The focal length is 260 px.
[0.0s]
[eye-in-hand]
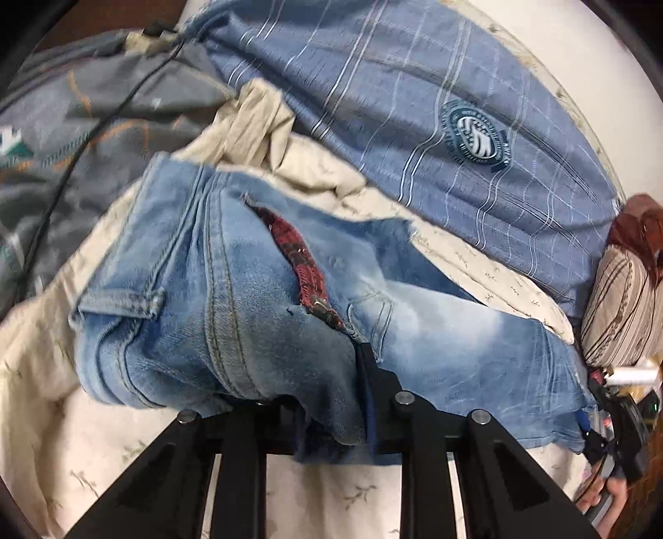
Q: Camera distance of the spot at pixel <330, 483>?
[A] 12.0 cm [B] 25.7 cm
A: [A]
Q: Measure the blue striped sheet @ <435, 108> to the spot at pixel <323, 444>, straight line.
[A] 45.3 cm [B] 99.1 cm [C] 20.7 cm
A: [A]
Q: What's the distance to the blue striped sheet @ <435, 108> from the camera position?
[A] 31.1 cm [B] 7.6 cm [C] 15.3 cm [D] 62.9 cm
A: [A]
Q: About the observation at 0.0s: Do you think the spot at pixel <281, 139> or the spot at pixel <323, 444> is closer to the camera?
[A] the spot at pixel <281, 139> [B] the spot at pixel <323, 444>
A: [B]
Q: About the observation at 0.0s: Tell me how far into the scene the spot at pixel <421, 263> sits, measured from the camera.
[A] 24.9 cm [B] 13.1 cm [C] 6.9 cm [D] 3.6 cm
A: [A]
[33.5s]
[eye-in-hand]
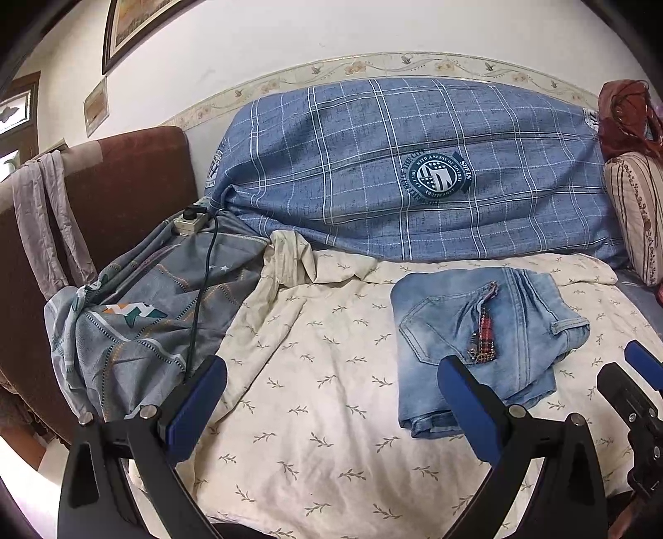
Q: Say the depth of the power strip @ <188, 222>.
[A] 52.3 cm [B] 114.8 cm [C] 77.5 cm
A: [A]
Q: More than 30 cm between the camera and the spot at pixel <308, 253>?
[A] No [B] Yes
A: [B]
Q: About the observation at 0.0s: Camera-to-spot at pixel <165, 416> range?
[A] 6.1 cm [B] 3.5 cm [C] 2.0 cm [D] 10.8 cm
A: [D]
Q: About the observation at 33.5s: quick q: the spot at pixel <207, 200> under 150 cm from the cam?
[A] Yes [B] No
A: [A]
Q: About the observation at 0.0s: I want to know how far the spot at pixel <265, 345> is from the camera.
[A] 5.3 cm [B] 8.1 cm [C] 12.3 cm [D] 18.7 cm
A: [B]
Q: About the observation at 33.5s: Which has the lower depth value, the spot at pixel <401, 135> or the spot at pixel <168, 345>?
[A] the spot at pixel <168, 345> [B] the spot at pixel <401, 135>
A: [A]
